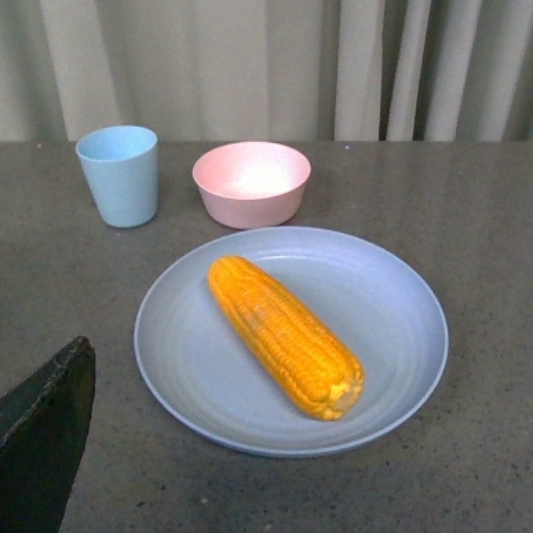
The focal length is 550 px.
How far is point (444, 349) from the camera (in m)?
0.381
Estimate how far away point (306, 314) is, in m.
0.380
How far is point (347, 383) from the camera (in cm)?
34.3
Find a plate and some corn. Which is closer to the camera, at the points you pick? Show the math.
Plate: pixel (379, 306), depth ≈ 44.5 cm
Corn: pixel (299, 351), depth ≈ 35.3 cm
Comparison: 35.3 < 44.5
Answer: corn
